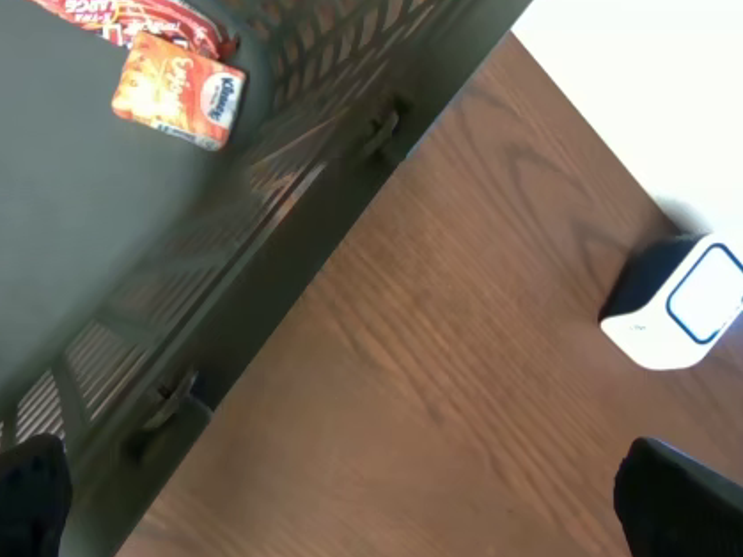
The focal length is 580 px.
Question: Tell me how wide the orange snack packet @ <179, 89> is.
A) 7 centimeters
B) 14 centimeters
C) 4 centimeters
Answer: A

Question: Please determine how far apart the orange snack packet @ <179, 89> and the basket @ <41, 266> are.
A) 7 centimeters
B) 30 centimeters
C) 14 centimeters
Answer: C

